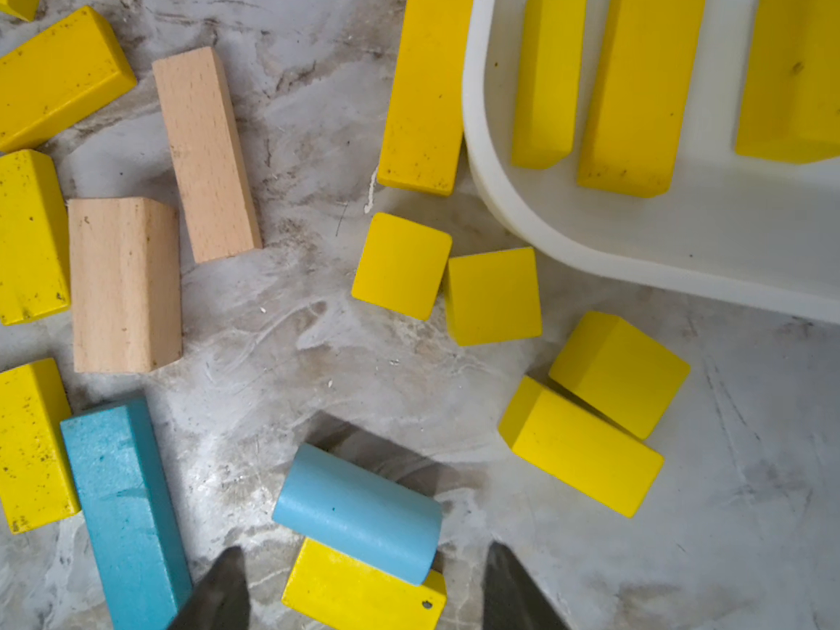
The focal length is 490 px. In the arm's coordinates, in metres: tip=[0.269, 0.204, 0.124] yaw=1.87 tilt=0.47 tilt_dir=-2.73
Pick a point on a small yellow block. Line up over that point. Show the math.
Small yellow block: pixel (360, 604)
Where the gripper would land: (385, 426)
Offset right in the picture ~ -0.009 m
Offset up in the picture ~ -0.062 m
Picture right, in the arm's axes = (cos(yaw), sin(yaw)) = (cos(1.87), sin(1.87)) = (-0.295, 0.956)
Picture up, in the arm's axes = (-sin(yaw), cos(yaw)) = (-0.956, -0.295)
Move = offset right * picture right + offset up * picture up = -0.009 * (-0.295, 0.956) + (-0.062) * (-0.956, -0.295) = (0.062, 0.010) m
Target = tip + move = (0.269, 0.204) + (0.062, 0.010) = (0.331, 0.214) m
Length of the move = sqrt(0.062**2 + 0.010**2) = 0.063 m
Lined up to begin with (within 0.02 m)? 0.063 >= 0.02, so no
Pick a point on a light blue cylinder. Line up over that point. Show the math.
Light blue cylinder: pixel (357, 514)
Where the gripper would land: (385, 426)
Offset right in the picture ~ -0.009 m
Offset up in the picture ~ -0.023 m
Picture right, in the arm's axes = (cos(yaw), sin(yaw)) = (cos(1.87), sin(1.87)) = (-0.295, 0.956)
Picture up, in the arm's axes = (-sin(yaw), cos(yaw)) = (-0.956, -0.295)
Move = offset right * picture right + offset up * picture up = -0.009 * (-0.295, 0.956) + (-0.023) * (-0.956, -0.295) = (0.025, -0.002) m
Target = tip + move = (0.269, 0.204) + (0.025, -0.002) = (0.294, 0.202) m
Length of the move = sqrt(0.025**2 + (-0.002)**2) = 0.025 m
Lined up to begin with (within 0.02 m)? 0.025 >= 0.02, so no
